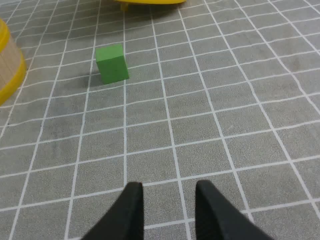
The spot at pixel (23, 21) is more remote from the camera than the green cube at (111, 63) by 9 in.
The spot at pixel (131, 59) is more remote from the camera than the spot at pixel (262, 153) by 6 in.
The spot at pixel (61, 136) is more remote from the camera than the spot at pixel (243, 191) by 3 in.
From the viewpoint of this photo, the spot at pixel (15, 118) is 15 in away.
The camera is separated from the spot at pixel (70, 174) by 12 in.
